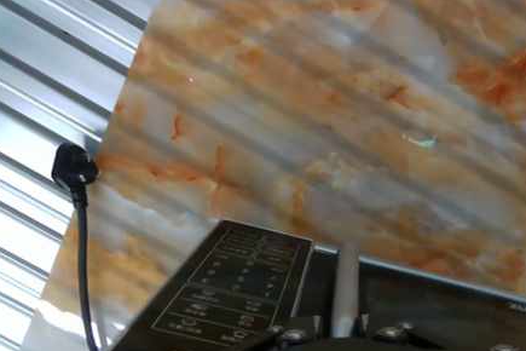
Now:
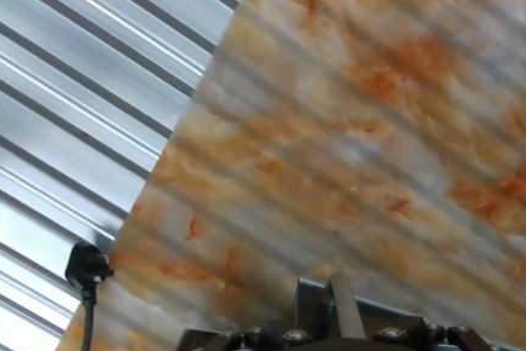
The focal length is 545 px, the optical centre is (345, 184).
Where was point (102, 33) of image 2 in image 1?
out of view
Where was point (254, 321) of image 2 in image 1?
[249, 226]
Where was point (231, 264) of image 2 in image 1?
[221, 163]
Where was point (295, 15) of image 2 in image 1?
out of view
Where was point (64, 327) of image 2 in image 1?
[62, 232]
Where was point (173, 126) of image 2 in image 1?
[147, 16]
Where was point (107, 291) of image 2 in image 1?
[98, 194]
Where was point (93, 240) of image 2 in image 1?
[81, 142]
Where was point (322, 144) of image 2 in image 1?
[306, 27]
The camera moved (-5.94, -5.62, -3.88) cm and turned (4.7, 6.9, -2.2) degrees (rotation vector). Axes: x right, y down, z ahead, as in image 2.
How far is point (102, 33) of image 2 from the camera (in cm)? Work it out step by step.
Match in image 1: out of view, so can't triangulate
Depth by eye ≈ 44.6 cm
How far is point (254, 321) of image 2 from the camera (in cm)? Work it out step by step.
Match in image 1: (249, 226)
Lens distortion: small
Without the rotation = (249, 226) rotated by (-4.7, -6.9, 2.2) degrees = (176, 268)
Shift in x = 176 - 254 = -78 px
Pixels from centre = 176 - 345 = -169 px
Depth = (focal length · move right - pixels from centre · move ahead) / shift = (545 · (-5.94) - (-169) · (-3.88)) / (-78) = (-3237.3 - 655.72) / (-78) = -3893.02 / (-78) = 49.9 cm
